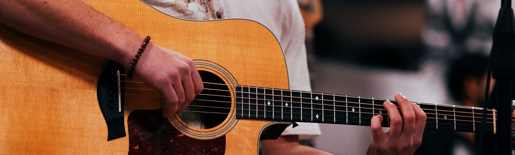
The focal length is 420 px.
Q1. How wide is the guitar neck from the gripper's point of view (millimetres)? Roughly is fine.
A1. 50 mm

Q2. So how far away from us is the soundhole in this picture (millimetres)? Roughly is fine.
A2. 742 mm

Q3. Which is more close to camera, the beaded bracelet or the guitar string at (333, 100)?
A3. the beaded bracelet

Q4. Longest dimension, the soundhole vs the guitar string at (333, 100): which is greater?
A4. the guitar string

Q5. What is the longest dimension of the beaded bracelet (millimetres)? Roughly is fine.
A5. 68 mm

